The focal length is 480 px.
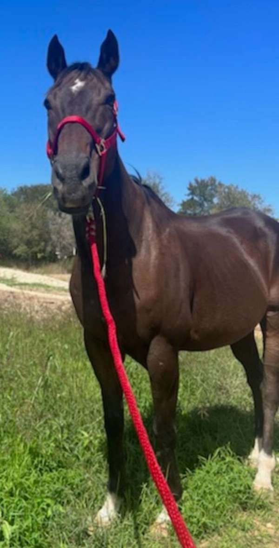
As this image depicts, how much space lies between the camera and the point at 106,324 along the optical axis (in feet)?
8.71

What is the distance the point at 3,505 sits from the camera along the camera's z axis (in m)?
2.59

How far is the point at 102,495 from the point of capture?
3088mm

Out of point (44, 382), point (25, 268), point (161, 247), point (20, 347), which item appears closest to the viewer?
point (161, 247)

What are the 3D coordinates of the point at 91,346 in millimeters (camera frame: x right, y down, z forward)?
(-286, 436, 2898)

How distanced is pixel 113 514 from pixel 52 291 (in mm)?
13449

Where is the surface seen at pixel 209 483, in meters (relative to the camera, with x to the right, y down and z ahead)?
(0.47, 1.40, 3.23)

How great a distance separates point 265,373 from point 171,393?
1266 mm

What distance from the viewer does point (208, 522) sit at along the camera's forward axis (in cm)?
288

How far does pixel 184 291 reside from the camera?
2822 millimetres

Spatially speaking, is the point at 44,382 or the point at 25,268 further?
the point at 25,268

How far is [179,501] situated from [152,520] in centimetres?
21

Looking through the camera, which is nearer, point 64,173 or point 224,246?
point 64,173

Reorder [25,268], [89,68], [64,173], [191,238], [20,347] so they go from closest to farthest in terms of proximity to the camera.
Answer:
[64,173] < [89,68] < [191,238] < [20,347] < [25,268]

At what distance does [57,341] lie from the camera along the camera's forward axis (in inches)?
211

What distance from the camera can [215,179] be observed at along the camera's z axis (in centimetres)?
5784

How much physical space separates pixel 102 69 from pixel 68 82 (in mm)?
289

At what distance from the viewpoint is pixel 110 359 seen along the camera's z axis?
115 inches

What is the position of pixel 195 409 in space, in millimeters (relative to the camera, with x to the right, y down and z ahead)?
(511, 1238, 4398)

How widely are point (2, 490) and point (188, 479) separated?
1278mm

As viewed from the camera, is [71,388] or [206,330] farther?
[71,388]

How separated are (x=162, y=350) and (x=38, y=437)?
4.01 feet

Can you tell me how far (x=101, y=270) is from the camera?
257 centimetres
